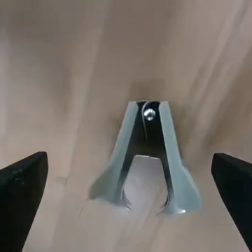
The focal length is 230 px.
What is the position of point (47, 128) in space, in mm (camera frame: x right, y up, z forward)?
(-45, -1, 127)

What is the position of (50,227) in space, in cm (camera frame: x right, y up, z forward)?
(-5.7, -7.5, 16.4)

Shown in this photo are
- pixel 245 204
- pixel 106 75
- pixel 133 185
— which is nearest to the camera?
pixel 245 204

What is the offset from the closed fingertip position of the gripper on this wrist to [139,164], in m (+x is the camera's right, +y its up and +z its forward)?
(0.004, -0.002, 0.019)

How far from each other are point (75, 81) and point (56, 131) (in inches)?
1.27

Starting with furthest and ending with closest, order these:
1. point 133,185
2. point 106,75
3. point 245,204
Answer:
point 133,185 → point 106,75 → point 245,204

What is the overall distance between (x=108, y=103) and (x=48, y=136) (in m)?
0.043

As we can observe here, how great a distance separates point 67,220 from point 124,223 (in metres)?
0.042

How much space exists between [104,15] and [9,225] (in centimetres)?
9.0

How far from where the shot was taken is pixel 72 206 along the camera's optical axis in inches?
5.95

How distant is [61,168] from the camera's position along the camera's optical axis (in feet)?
0.452

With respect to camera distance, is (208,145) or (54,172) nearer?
(208,145)

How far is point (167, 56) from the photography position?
102mm

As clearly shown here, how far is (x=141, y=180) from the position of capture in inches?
5.24

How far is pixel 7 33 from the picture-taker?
0.107 m

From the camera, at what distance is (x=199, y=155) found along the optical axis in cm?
12.1

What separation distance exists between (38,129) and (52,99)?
0.022m

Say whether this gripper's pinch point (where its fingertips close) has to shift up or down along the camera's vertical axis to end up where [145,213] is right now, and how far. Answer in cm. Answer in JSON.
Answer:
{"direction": "down", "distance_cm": 3.5}

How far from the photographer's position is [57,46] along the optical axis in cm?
10.6

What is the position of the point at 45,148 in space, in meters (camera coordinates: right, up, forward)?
(-0.048, -0.013, 0.133)

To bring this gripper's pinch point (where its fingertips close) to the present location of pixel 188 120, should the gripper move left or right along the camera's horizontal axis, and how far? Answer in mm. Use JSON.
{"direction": "right", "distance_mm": 28}

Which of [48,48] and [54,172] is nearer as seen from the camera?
[48,48]

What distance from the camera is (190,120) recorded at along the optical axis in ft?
0.371

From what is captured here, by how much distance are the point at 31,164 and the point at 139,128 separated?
0.163 feet

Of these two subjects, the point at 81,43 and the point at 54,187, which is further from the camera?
the point at 54,187

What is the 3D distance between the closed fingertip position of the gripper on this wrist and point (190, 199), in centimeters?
3.0

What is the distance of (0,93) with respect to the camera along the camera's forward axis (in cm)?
12.1
